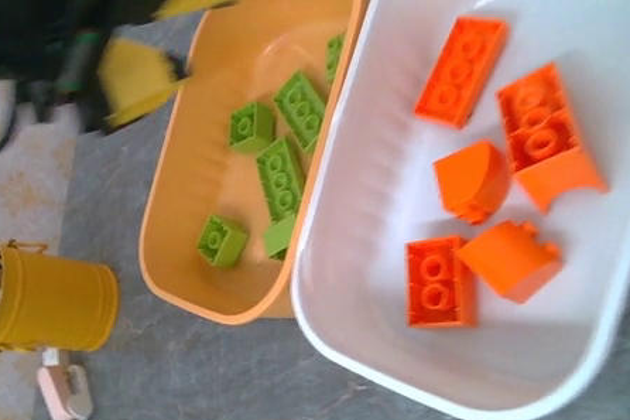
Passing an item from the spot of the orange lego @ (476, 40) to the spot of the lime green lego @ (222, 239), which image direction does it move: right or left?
left
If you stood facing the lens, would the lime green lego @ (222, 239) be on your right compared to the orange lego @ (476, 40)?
yes
